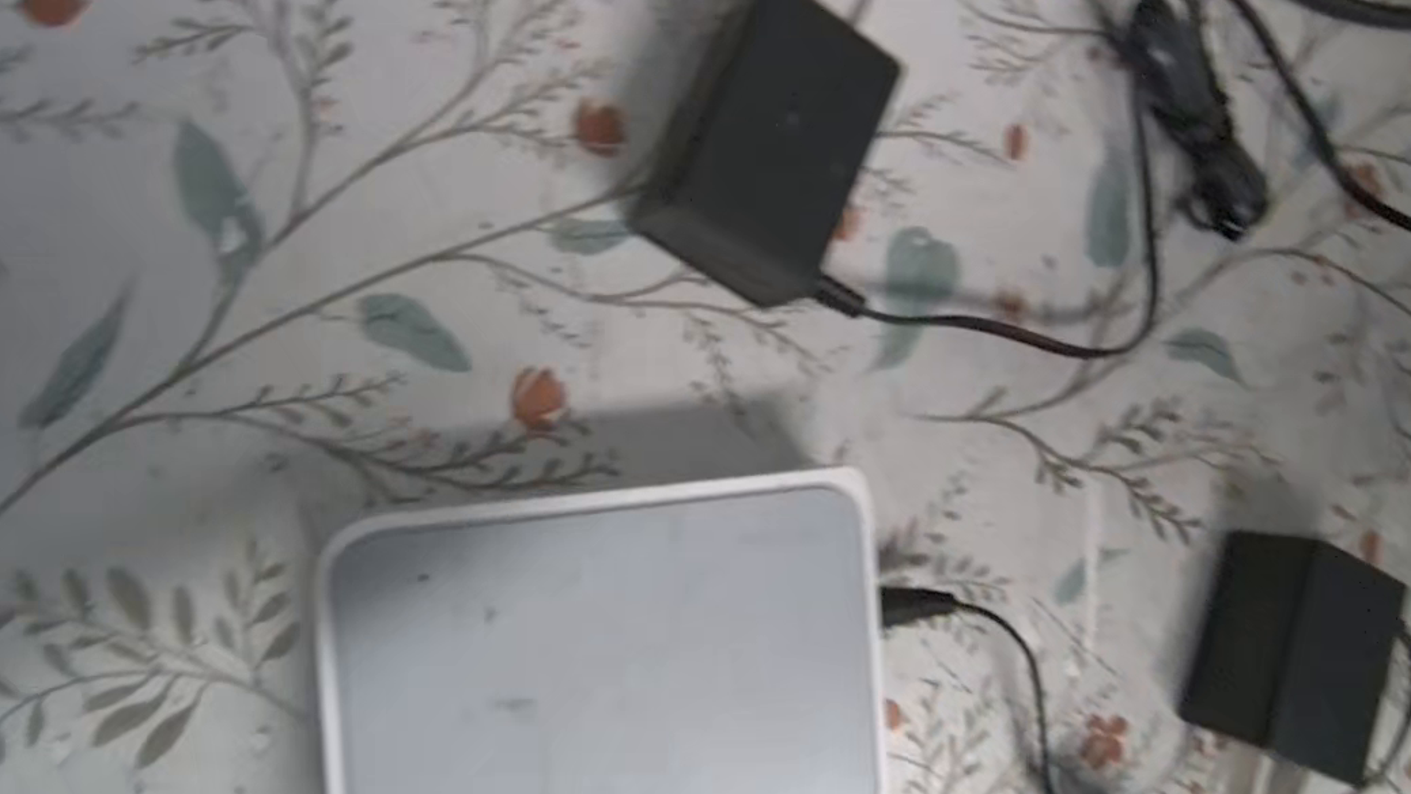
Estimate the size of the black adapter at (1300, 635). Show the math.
Actual size ≈ 4.7 cm
Opposite edges: (1268, 751), (1327, 544)
Apparent size = √((1327 − 1268)² + (751 − 544)²) = 215 px
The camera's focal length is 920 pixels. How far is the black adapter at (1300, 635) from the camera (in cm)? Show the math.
Depth = focal length × actual size ÷ apparent size = 920 × 4.7 ÷ 215 = 20.1 cm
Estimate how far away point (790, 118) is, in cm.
17.3
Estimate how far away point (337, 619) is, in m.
0.150
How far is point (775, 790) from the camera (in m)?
0.174
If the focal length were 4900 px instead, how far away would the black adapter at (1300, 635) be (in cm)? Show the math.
Depth = focal length × actual size ÷ apparent size = 4900 × 4.7 ÷ 215 = 107.1 cm
